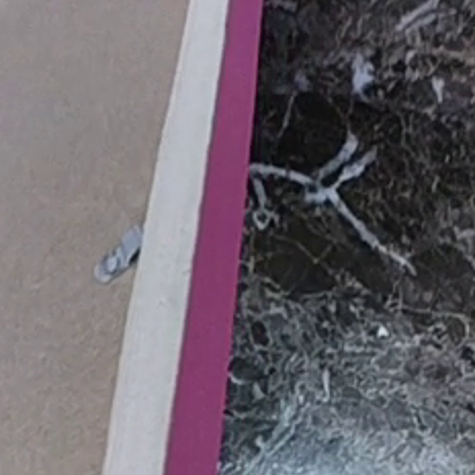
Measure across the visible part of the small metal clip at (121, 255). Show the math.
True size ≈ 1.6 cm
Edges: (99, 281), (142, 234)
Size in pixels = √((142 − 99)² + (281 − 234)²) = 64 px
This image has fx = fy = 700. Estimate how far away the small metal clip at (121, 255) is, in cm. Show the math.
Depth = focal length × true size / size in pixels = 700 × 1.6 / 64 = 17.5 cm
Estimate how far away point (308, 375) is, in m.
0.28
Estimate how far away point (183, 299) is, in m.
0.14
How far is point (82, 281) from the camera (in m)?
0.17
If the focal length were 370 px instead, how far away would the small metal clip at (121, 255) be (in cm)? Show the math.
Depth = focal length × true size / size in pixels = 370 × 1.6 / 64 = 9.2 cm
